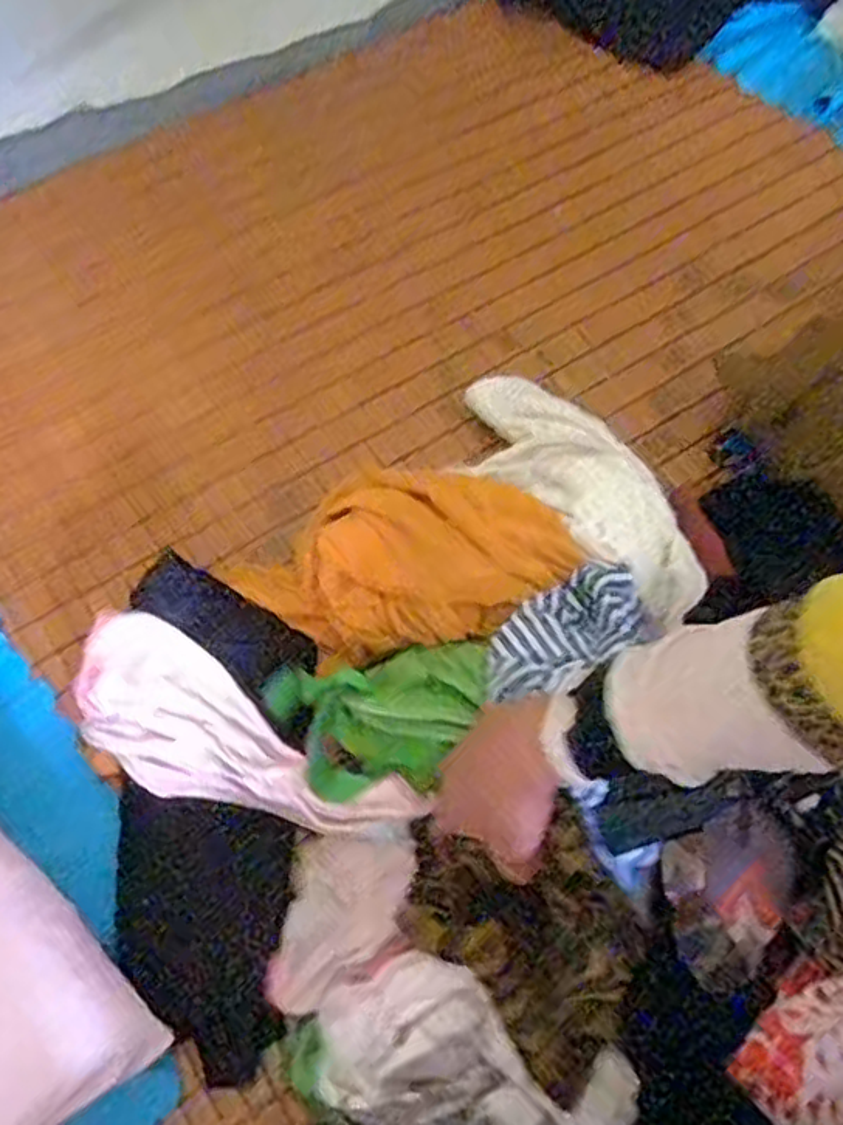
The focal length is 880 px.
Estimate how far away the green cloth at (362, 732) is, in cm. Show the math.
Edge pixels: (264, 705), (489, 681)
Actual span ≈ 16.2 cm
Apparent span = √((489 - 264)² + (705 - 681)²) = 226 px
Depth = focal length · actual span / apparent span = 880 · 16.2 / 226 = 63.1 cm
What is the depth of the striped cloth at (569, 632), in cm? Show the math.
Edge pixels: (486, 689), (640, 595)
Actual span ≈ 12.5 cm
Apparent span = √((640 - 486)² + (689 - 595)²) = 180 px
Depth = focal length · actual span / apparent span = 880 · 12.5 / 180 = 61.1 cm
